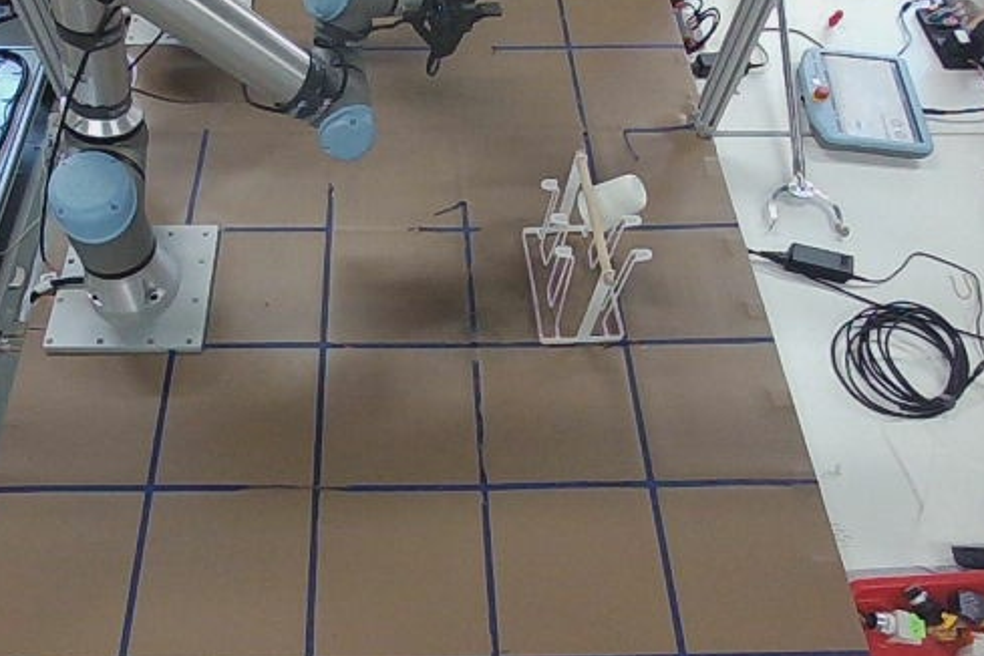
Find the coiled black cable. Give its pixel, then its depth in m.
(896, 359), 1.220 m
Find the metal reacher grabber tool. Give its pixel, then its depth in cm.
(799, 186), 141.8 cm
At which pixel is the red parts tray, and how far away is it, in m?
(956, 648), 0.999 m
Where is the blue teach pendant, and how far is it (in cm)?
(852, 101), 151.7 cm
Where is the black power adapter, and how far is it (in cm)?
(836, 266), 132.1 cm
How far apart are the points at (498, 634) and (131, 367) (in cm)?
67.7
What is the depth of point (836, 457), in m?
1.16
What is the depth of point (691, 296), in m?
1.22
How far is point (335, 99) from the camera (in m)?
0.94
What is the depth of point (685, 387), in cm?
113.7
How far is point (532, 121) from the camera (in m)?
1.43
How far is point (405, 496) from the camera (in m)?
1.06
